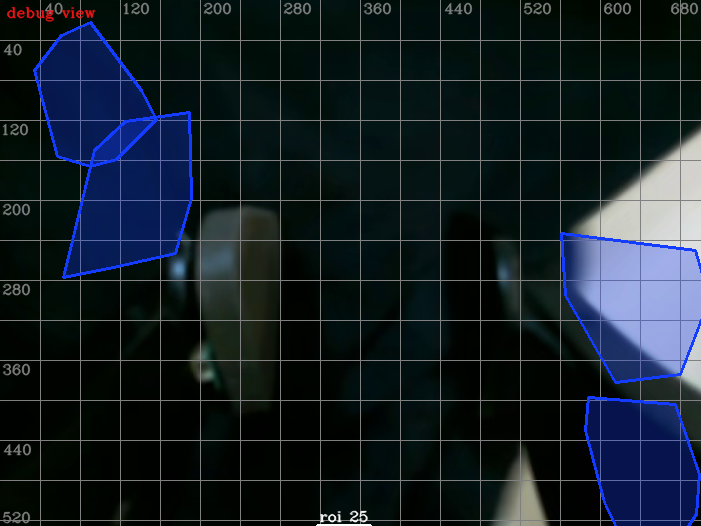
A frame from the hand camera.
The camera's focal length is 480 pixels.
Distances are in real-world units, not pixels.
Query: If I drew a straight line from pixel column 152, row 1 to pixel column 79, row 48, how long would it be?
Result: About 0.020 meters
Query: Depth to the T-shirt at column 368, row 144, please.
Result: About 0.122 meters
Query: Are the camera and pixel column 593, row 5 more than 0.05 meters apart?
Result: Yes
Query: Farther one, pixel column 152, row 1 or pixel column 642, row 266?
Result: Pixel column 642, row 266
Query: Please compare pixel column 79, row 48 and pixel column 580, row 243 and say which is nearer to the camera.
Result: Pixel column 79, row 48
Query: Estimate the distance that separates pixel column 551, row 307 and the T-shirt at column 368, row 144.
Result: About 0.064 meters
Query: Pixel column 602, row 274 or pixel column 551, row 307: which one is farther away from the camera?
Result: Pixel column 602, row 274
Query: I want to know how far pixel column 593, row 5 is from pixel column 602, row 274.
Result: About 0.080 meters
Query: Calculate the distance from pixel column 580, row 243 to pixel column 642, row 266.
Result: About 0.026 meters
